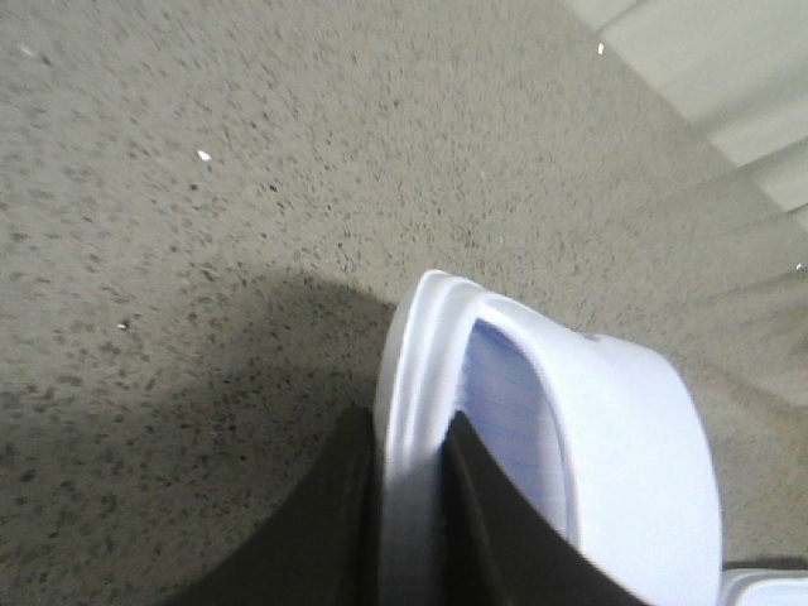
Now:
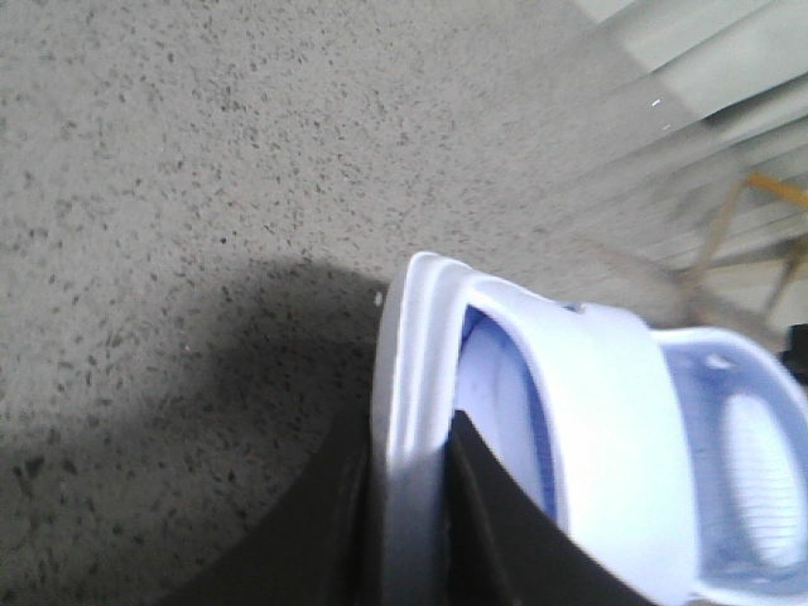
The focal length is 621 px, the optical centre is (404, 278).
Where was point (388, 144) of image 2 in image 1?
[561, 273]
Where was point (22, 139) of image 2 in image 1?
[363, 263]
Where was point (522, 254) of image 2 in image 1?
hidden
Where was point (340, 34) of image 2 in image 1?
[534, 189]
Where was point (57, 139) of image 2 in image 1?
[379, 264]
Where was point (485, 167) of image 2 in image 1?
[631, 295]
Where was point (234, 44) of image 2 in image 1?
[470, 199]
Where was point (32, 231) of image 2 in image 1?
[365, 322]
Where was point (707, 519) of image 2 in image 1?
out of view
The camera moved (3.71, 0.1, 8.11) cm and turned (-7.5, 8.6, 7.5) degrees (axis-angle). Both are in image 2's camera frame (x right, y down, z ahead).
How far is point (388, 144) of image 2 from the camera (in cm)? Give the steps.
In image 1: (561, 273)
Lens distortion: small
With the camera's turn undone = (561, 273) rotated by (7.5, -8.6, -7.5) degrees = (459, 178)
Disparity in x = 459 - 388 = 71 px
Pixels from centre = 459 - 404 = 55 px
Depth = (focal length × move right - pixels from centre × move ahead) / disparity = (621 × 3.71 - 55 × 8.11) / 71 = (2303.91 - 446.05) / 71 = 1857.86 / 71 = 26.2 cm
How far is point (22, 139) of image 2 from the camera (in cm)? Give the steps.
In image 1: (363, 263)
Lens distortion: small
With the camera's turn undone = (363, 263) rotated by (7.5, -8.6, -7.5) degrees = (260, 192)
Disparity in x = 260 - 22 = 238 px
Pixels from centre = 260 - 404 = -144 px
Depth = (focal length × move right - pixels from centre × move ahead) / disparity = (621 × 3.71 - (-144) × 8.11) / 238 = (2303.91 - (-1167.84)) / 238 = 3471.75 / 238 = 14.6 cm
